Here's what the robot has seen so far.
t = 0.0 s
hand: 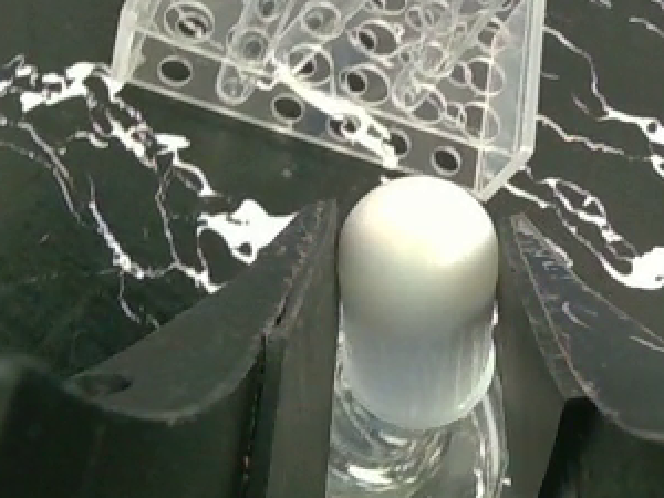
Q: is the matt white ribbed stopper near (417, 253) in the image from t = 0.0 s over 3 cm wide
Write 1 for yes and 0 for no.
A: 0
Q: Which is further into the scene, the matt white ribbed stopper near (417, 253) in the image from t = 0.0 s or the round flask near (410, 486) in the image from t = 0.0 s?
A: The round flask.
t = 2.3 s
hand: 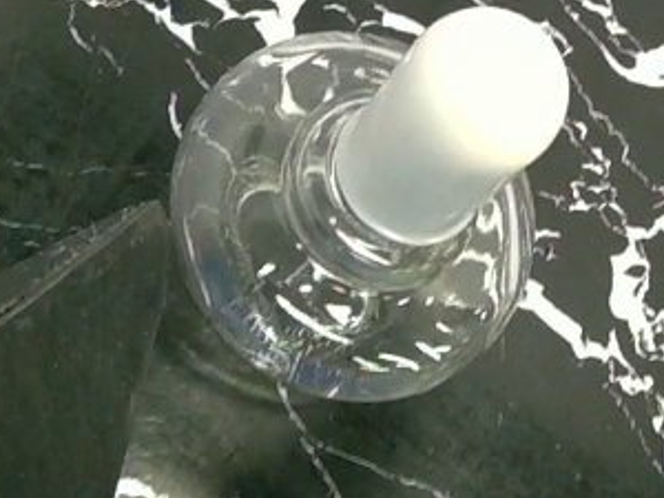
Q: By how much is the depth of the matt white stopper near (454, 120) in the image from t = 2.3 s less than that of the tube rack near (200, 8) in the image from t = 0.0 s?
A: 13.4 cm.
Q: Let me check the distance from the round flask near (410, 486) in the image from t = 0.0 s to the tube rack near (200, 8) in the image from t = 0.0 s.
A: ~15.1 cm.
